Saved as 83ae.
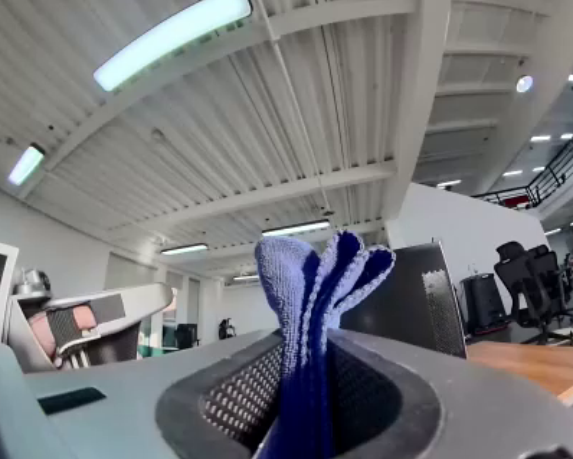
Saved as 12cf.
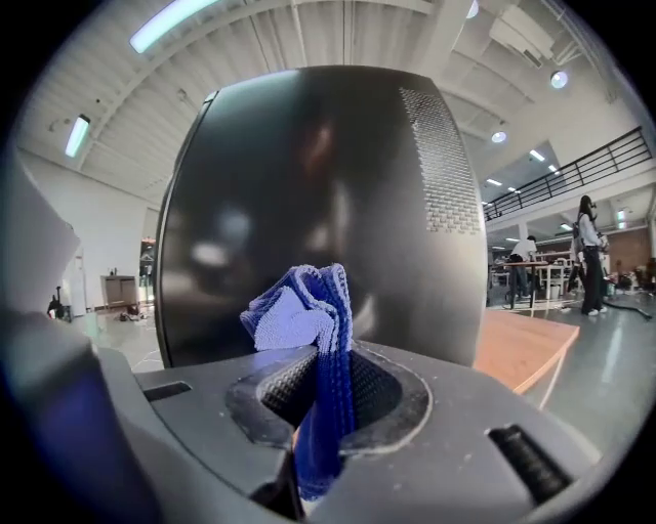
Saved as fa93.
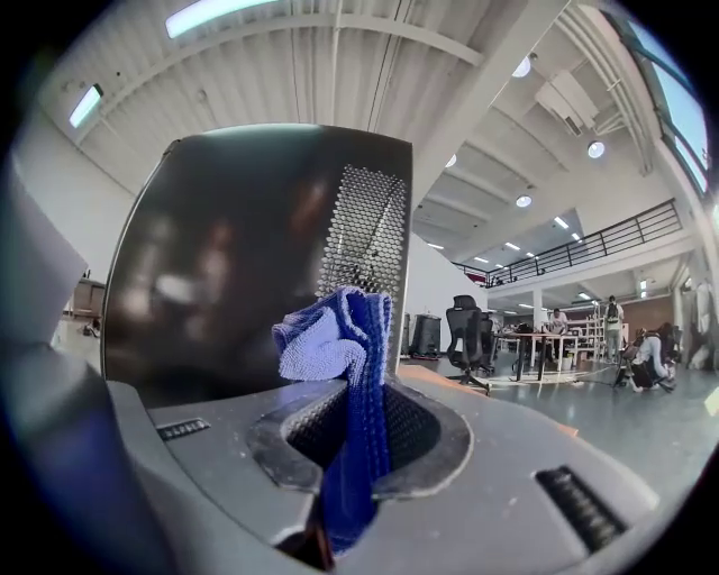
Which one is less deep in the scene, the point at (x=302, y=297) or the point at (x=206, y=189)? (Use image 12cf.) point at (x=302, y=297)
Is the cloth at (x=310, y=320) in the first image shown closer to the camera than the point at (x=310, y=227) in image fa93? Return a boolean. True
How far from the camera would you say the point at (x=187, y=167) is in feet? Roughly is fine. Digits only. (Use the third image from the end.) 9
